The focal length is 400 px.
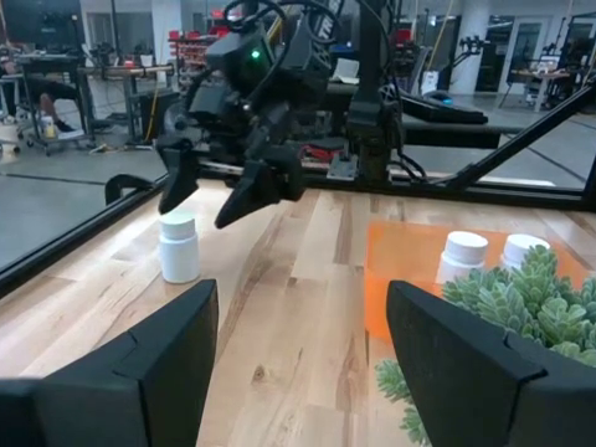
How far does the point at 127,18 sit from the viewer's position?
3749 millimetres

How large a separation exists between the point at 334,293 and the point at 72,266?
28.7 cm

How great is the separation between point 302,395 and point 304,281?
0.513 feet

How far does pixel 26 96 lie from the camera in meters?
3.166

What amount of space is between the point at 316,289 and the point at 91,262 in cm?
25.1

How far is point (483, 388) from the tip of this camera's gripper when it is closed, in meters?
0.051

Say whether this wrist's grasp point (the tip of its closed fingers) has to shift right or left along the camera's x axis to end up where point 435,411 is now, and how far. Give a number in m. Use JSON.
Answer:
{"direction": "right", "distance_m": 0.026}

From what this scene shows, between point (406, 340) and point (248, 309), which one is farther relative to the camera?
point (248, 309)

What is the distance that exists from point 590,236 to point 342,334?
44.6 cm

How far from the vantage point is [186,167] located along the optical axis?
0.427 metres

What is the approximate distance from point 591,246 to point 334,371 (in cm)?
45.3

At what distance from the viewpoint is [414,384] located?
9.2cm

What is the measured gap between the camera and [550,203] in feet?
2.221

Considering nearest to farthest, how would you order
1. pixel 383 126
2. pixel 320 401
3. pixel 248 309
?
pixel 320 401
pixel 248 309
pixel 383 126

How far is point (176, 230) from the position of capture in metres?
0.407

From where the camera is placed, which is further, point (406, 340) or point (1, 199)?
point (1, 199)

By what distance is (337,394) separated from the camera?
11.20 inches

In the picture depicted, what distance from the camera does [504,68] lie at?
13.359ft

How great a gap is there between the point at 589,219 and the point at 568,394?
71.0 cm

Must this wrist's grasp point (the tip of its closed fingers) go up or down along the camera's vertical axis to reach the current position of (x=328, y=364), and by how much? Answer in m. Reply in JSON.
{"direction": "down", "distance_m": 0.088}

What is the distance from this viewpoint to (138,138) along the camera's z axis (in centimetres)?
355.2

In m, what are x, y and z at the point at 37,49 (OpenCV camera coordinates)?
(-2.222, -1.493, 3.260)

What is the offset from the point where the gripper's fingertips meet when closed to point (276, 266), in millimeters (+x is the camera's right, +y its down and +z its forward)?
(-27, 28, 344)

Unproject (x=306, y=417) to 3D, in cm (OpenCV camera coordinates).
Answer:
(0.5, 12.7, 26.2)

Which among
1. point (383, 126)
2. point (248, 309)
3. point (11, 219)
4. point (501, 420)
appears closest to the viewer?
point (501, 420)

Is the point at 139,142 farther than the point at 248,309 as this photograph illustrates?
Yes

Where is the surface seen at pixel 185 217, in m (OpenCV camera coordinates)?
(-0.119, -0.006, 0.416)
